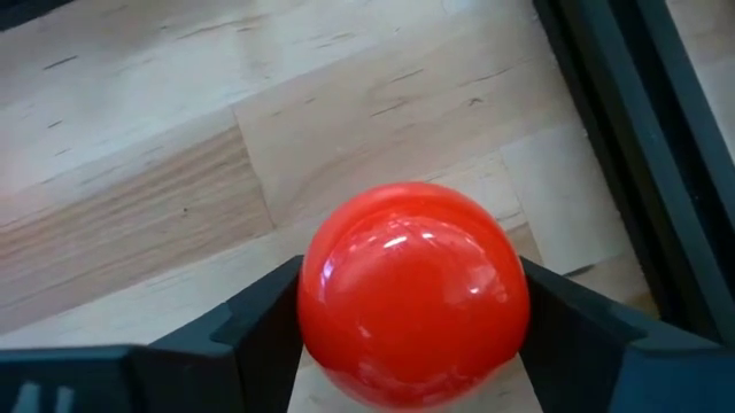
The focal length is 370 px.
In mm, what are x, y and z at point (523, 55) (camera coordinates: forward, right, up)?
(115, 47, 48)

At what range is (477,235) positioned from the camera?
0.080 m

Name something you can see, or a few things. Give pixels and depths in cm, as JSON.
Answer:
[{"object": "glossy red ball", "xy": [410, 291], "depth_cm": 7.6}]

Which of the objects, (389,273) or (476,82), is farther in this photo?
(476,82)

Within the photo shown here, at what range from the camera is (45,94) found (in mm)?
126

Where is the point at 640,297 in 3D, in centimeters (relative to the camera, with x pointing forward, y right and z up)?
(11.1, 8.0, -2.6)

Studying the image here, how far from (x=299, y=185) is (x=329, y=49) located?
0.146 ft

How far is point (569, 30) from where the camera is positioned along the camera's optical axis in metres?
0.107

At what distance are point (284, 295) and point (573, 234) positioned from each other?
0.285 ft

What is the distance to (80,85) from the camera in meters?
0.125

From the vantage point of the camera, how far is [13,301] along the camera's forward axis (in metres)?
0.126

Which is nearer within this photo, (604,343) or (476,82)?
(604,343)

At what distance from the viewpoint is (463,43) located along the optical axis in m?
0.116

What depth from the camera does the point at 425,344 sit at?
0.075m

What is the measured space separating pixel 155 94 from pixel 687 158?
0.160 metres

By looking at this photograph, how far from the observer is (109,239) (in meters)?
0.124

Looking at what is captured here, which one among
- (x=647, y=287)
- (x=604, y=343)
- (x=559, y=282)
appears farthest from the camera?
(x=647, y=287)

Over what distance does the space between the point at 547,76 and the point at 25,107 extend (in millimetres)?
173
